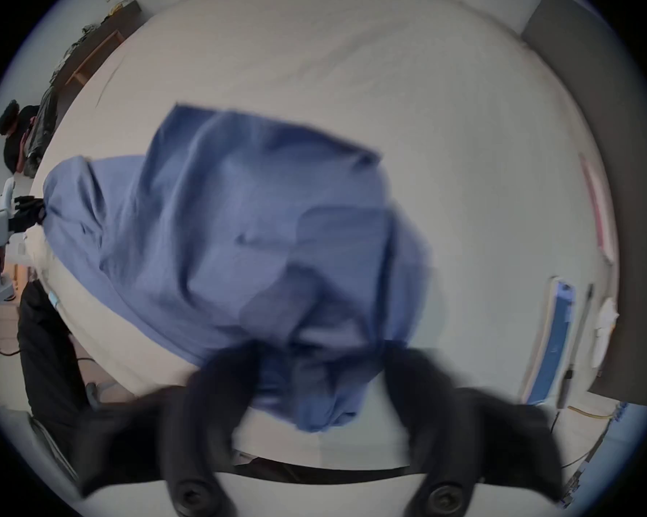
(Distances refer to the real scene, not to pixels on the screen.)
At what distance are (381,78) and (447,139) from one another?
0.291ft

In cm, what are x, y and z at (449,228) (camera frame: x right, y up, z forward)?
(9.5, 2.2, 13.7)

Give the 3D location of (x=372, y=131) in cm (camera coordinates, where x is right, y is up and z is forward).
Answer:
(3.9, 10.0, 14.0)

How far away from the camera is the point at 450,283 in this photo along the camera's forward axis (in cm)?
13.8

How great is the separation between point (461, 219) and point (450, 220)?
0.036 ft

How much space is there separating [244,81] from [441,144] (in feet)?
0.646

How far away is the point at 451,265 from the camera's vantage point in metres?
0.137

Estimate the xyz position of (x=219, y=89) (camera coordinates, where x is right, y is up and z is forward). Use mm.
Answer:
(-107, 173, 145)

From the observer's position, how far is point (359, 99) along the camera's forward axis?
14.2cm

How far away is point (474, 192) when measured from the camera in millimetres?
138

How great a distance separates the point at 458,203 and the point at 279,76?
19.9 cm

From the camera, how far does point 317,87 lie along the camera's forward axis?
14.3cm

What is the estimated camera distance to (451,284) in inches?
5.42

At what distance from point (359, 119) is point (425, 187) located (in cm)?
7.6

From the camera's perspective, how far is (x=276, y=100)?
14.3 cm

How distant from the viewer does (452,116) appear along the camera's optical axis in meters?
0.142

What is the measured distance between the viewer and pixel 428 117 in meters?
0.142
